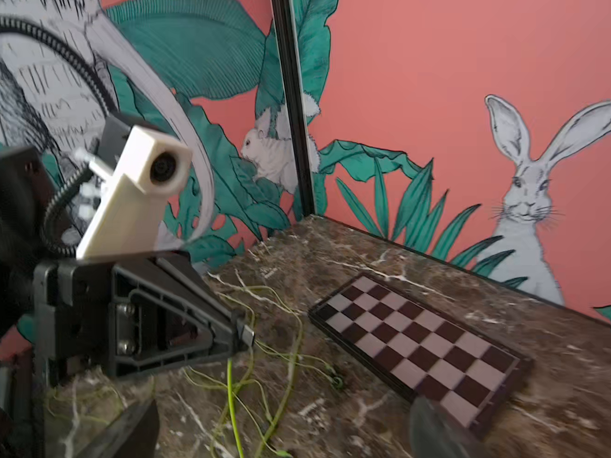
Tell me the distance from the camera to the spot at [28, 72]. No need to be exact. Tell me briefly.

Approximately 48 centimetres.

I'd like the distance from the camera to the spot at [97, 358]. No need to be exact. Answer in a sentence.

It's roughly 17 centimetres from the lens.

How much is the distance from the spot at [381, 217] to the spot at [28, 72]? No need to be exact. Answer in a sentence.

My estimate is 73 centimetres.

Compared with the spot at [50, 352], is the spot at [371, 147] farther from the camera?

Yes.

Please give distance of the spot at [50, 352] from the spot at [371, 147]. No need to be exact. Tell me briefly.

About 68 centimetres apart.

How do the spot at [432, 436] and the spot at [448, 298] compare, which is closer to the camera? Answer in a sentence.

The spot at [432, 436] is nearer.

